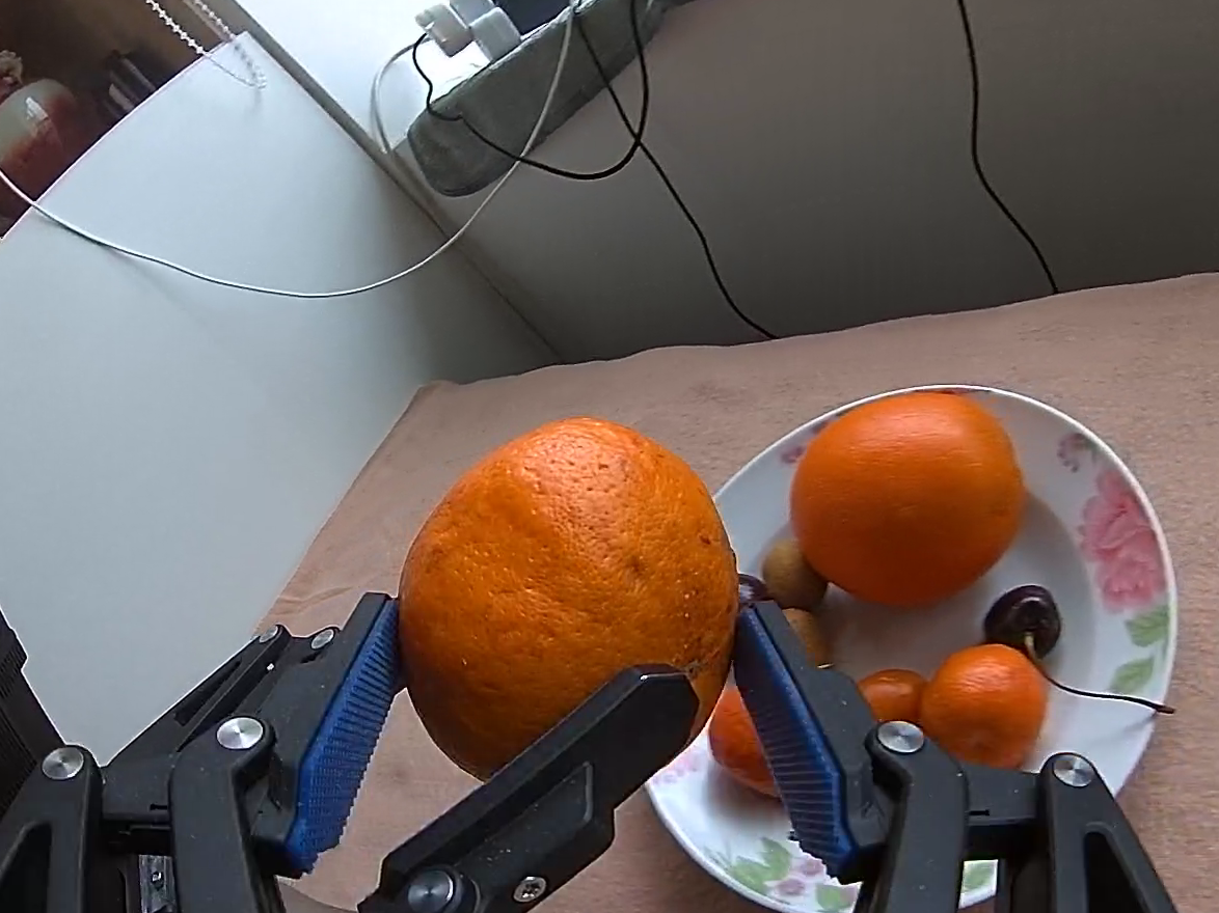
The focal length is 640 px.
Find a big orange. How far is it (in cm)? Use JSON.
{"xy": [577, 555], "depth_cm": 9.7}
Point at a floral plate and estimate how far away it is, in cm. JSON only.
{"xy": [1090, 541], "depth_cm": 14.0}
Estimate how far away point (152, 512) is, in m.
0.428
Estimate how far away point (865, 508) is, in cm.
16.4
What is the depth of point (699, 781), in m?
0.177
